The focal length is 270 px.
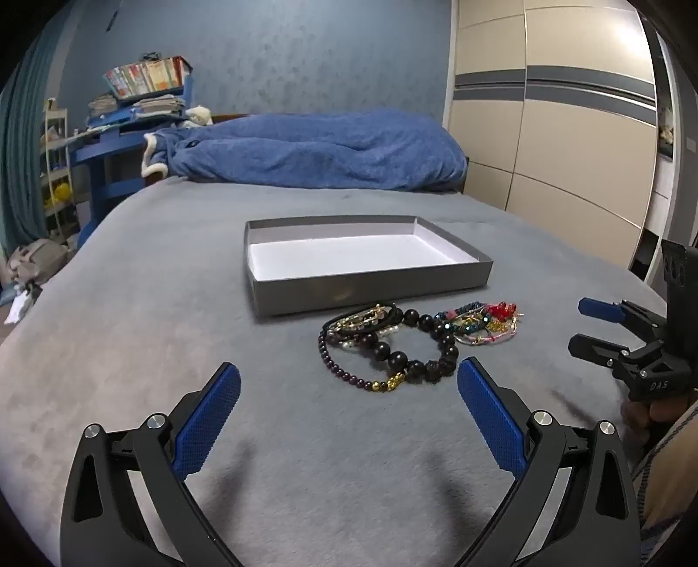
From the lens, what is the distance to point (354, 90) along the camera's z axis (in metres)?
1.537

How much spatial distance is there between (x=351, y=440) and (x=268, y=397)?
2.38 inches

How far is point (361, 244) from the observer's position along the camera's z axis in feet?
1.338

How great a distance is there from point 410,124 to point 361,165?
363 millimetres

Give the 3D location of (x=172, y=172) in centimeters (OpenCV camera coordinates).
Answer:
(-67.0, -44.0, 79.2)

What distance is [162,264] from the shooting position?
0.983 feet

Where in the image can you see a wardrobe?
(559, 131)

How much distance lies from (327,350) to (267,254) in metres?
0.195

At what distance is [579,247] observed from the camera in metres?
0.991

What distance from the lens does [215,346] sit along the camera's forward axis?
0.632 ft

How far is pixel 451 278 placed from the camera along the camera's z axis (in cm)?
29.4

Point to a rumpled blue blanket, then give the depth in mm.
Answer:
[314,148], 970 mm

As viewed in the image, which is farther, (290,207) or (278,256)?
(290,207)

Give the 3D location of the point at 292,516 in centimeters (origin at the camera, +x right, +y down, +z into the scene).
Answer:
(-2.7, 11.0, 9.3)

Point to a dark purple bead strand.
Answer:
(336, 364)

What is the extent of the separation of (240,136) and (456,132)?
1632 millimetres

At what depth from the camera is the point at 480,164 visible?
160.3cm

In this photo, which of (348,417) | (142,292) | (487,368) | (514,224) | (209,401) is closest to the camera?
(209,401)

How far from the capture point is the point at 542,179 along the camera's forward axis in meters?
1.138

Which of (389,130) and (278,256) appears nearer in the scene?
(278,256)

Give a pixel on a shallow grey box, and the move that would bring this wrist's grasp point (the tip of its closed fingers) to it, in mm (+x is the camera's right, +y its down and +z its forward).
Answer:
(371, 292), offset (22, -30, 128)
